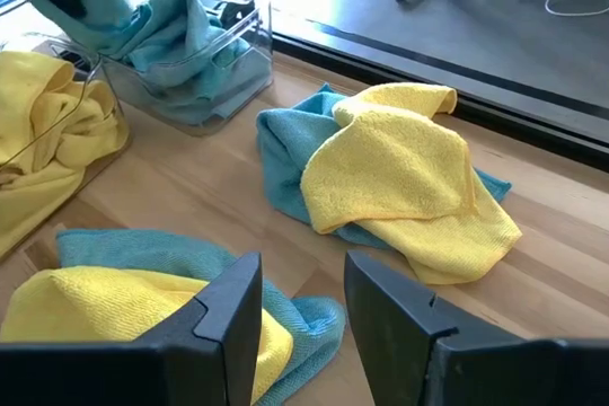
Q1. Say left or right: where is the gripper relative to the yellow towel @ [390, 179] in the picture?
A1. left

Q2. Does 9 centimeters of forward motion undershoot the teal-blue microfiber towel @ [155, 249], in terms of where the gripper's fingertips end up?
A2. yes

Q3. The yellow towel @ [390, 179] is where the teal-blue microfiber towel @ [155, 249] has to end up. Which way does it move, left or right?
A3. right

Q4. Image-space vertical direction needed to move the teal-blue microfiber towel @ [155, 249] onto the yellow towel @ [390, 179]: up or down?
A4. up

